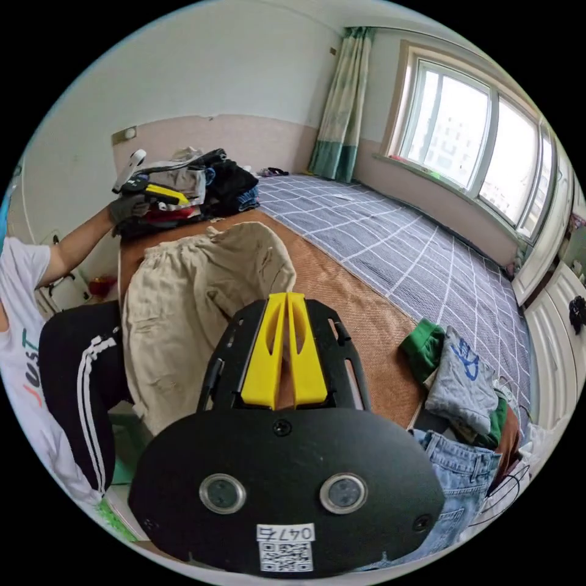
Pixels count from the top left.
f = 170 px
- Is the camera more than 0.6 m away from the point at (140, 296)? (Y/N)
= N
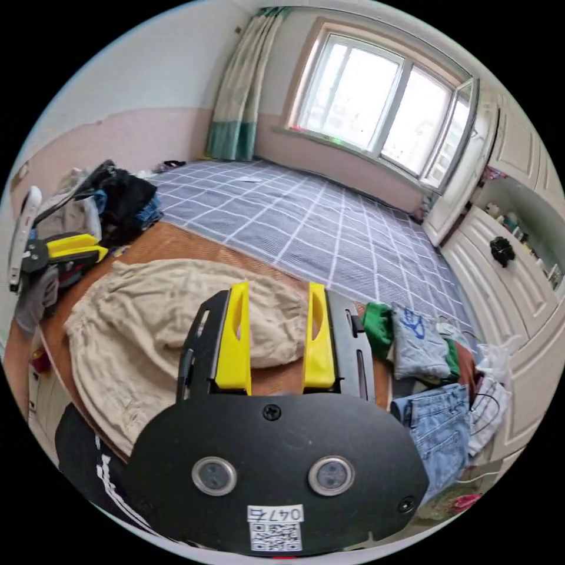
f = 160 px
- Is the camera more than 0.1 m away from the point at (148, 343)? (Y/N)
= Y
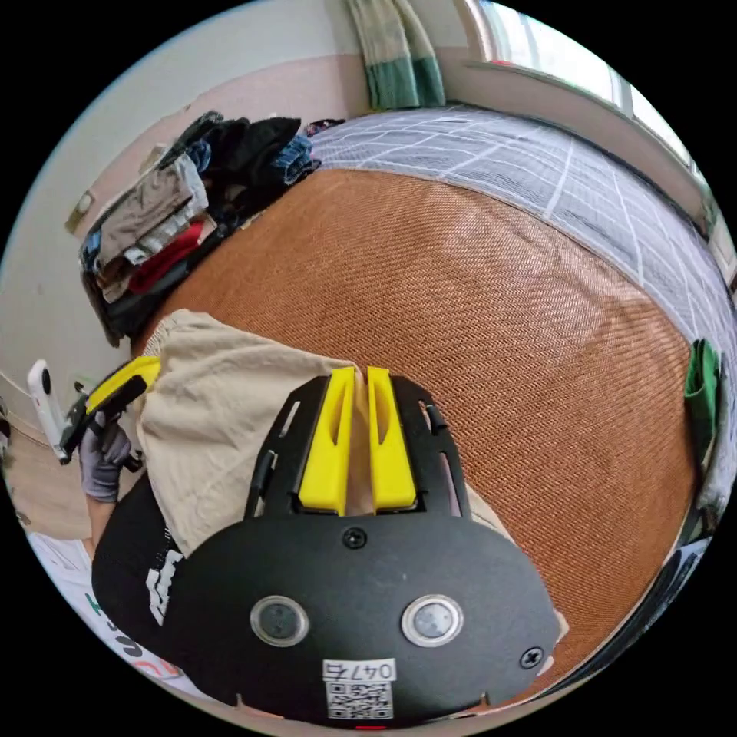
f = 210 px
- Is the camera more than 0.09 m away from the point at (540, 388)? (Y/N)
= Y
